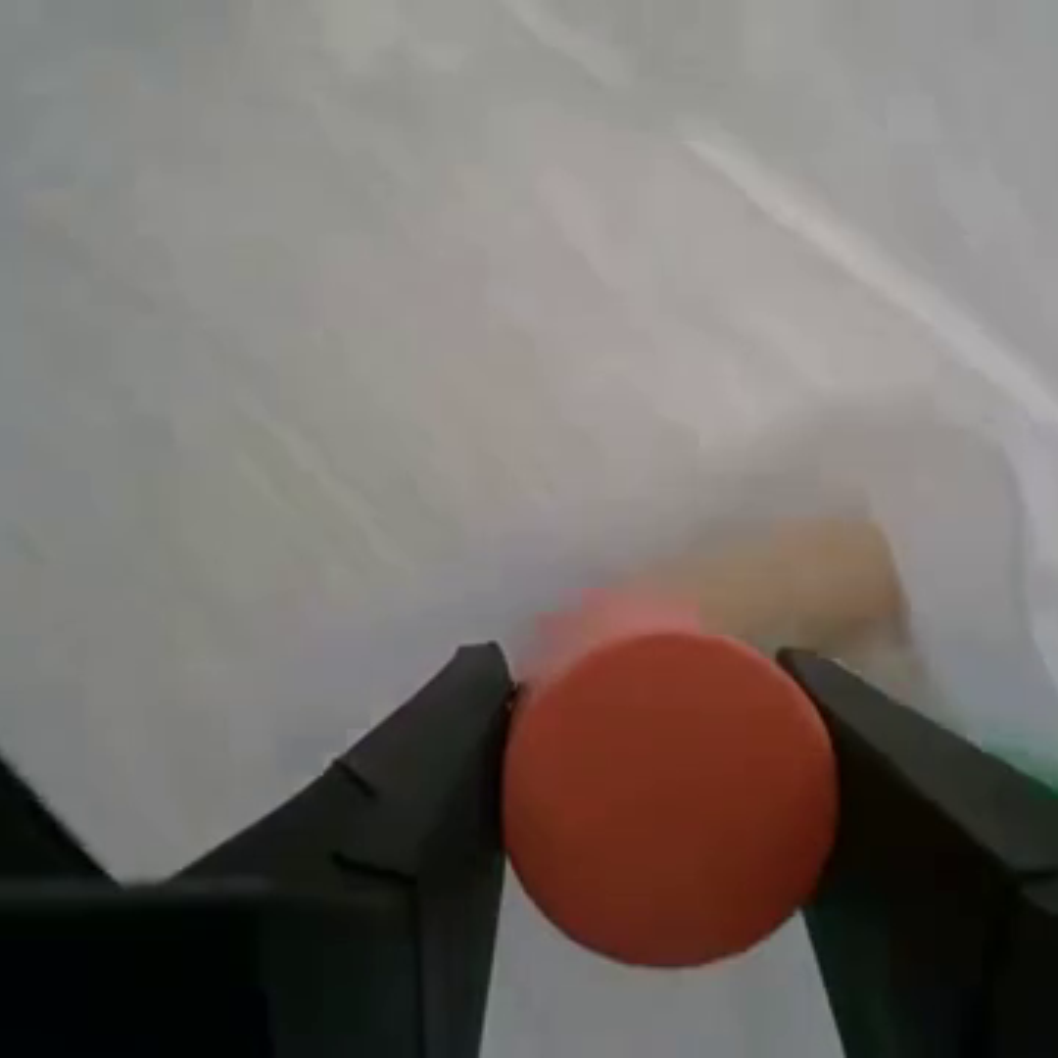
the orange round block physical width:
29 millimetres
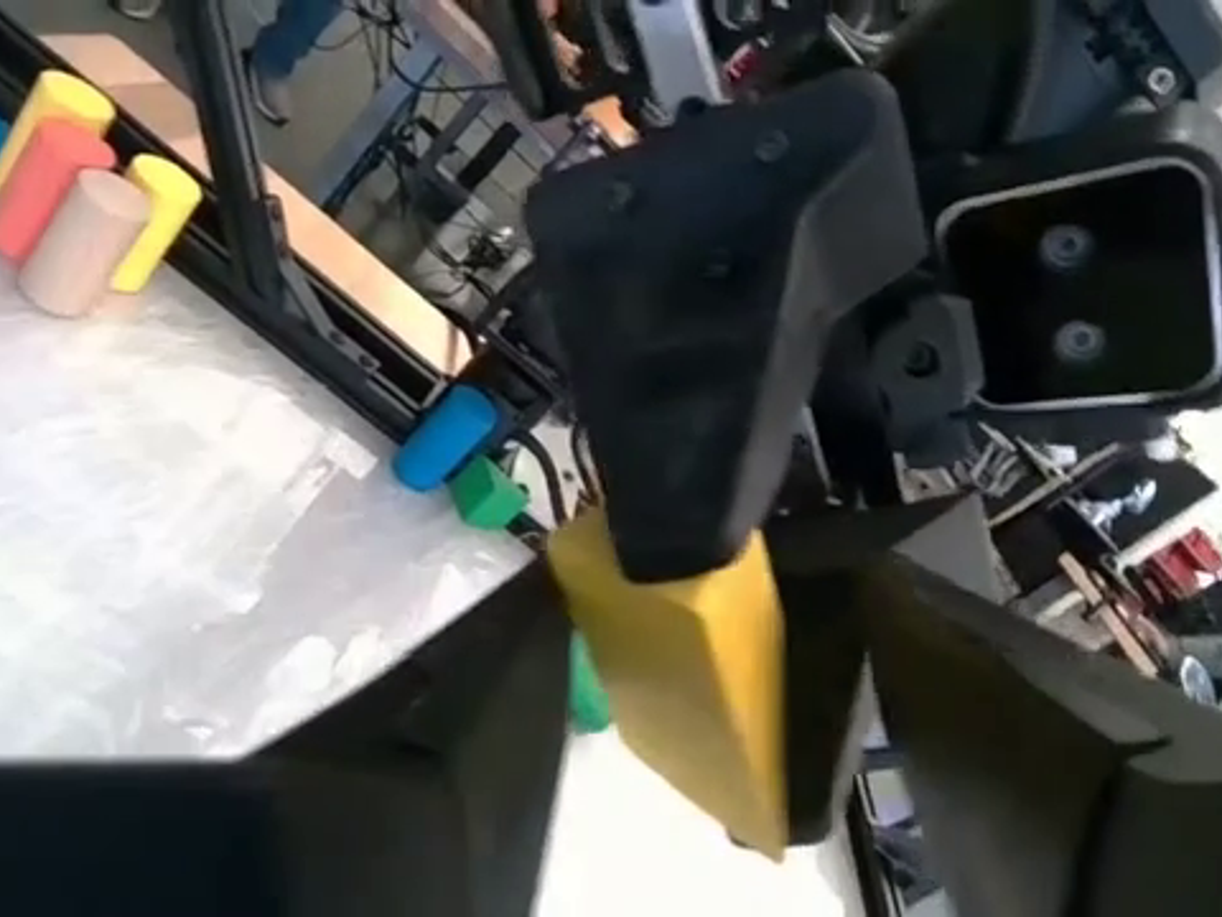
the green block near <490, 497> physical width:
41 millimetres
